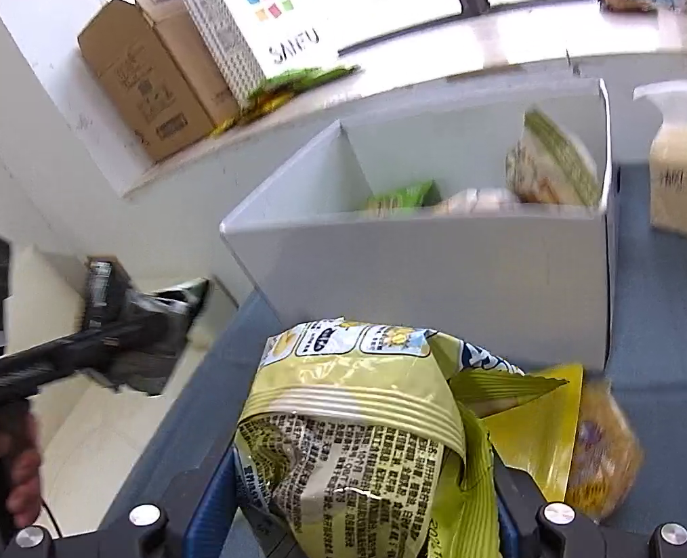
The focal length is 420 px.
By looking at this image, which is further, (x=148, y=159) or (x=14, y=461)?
(x=148, y=159)

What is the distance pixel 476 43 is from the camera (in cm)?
52.2

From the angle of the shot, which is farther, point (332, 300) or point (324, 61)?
point (324, 61)

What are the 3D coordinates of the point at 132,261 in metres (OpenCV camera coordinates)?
(-0.584, -0.062, 1.052)

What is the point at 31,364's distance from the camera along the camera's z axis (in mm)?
165

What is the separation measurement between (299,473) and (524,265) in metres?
0.17

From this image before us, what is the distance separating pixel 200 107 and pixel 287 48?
0.24m

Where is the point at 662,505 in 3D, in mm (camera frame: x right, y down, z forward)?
(166, 111, 143)

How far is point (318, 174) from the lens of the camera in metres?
0.43

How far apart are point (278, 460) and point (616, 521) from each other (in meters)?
0.18

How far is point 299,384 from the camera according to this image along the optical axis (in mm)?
100

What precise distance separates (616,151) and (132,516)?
50.2 centimetres

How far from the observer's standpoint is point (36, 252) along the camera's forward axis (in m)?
1.04

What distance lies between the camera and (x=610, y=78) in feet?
1.07

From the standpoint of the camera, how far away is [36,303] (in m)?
1.02

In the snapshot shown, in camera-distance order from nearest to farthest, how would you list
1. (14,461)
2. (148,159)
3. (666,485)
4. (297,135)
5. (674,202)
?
(666,485)
(14,461)
(674,202)
(297,135)
(148,159)

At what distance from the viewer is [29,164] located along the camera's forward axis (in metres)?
0.92

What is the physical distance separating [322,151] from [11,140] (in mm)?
1067

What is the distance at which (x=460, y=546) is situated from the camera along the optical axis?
0.08 metres

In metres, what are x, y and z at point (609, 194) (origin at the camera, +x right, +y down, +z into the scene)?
(0.127, -0.044, 0.169)

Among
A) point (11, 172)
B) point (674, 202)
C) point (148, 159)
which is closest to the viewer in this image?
point (674, 202)

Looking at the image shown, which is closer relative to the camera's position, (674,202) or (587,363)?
(587,363)

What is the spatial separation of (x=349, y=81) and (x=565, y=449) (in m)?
0.58
